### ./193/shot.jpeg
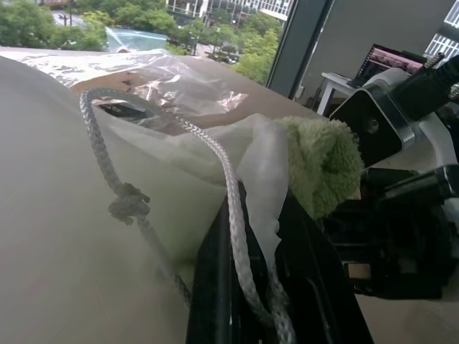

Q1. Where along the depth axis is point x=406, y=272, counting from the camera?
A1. 125 mm.

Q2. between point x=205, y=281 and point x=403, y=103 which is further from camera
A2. Point x=403, y=103.

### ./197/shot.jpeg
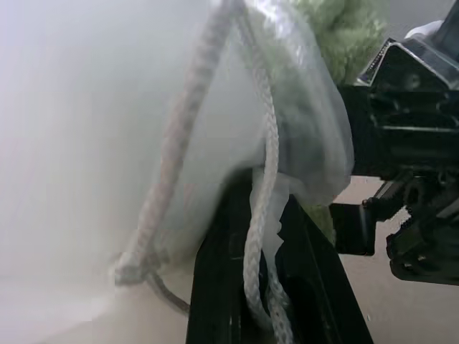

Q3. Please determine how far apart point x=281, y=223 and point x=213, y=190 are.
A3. 18 mm.

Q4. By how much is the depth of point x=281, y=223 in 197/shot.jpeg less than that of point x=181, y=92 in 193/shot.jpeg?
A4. 355 mm.

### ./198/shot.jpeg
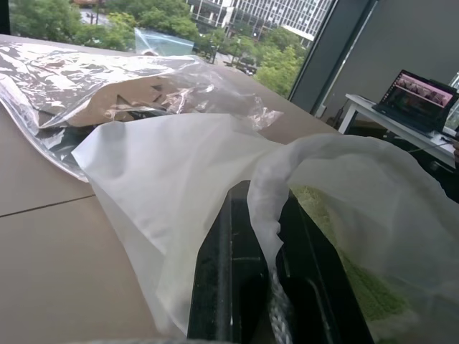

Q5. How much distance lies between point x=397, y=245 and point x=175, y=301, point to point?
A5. 70 mm.

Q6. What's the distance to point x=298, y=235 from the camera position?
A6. 63 mm.

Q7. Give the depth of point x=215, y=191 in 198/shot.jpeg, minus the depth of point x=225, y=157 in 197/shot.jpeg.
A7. 37 mm.

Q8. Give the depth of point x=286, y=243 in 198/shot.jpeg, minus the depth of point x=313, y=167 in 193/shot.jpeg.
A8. -45 mm.

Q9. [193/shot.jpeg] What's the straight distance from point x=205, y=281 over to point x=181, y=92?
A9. 396 mm.

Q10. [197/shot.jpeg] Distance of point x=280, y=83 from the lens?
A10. 77 mm.

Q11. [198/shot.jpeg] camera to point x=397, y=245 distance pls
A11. 87 mm.

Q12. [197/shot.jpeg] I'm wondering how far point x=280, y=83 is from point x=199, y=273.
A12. 53 mm.

